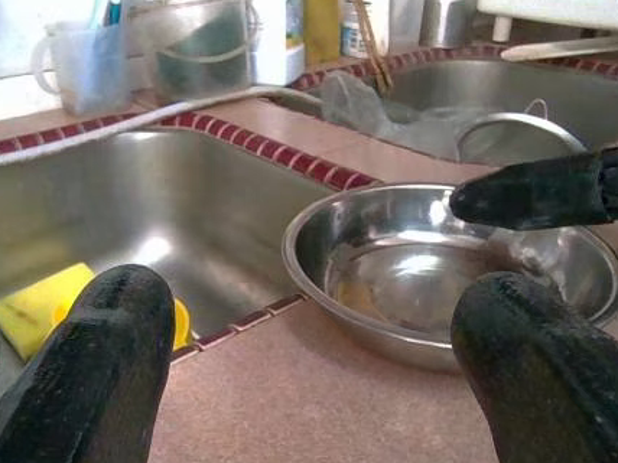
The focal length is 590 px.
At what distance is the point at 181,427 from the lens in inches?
8.13

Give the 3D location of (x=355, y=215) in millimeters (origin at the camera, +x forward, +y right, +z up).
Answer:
(314, 25, 8)

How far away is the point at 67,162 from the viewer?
0.51m

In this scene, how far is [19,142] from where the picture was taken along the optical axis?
0.49 m

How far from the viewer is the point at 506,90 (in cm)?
80.6

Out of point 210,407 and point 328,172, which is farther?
point 328,172

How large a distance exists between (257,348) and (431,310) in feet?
0.28

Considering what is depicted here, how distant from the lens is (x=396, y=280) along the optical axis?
30.0cm

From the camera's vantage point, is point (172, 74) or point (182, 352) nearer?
point (182, 352)

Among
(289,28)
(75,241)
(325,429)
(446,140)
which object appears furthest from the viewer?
(446,140)

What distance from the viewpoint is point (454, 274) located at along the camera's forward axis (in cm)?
30.2

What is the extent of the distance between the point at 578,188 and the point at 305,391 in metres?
0.14

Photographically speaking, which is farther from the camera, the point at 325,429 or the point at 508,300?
the point at 325,429

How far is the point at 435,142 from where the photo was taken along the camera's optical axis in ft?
2.49

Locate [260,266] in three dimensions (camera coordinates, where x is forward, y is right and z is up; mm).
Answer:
(520, -44, -31)

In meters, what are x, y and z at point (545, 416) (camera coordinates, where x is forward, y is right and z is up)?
(0.074, 0.030, -0.024)

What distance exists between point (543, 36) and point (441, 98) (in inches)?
6.49

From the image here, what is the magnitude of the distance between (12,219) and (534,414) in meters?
0.50

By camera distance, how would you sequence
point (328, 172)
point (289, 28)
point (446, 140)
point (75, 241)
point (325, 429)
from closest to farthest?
point (325, 429), point (328, 172), point (75, 241), point (289, 28), point (446, 140)

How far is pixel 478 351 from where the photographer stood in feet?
0.32

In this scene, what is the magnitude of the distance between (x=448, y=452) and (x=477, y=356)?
4.68 inches

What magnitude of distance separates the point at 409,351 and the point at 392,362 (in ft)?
0.06

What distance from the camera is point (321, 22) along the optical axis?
2.382 ft
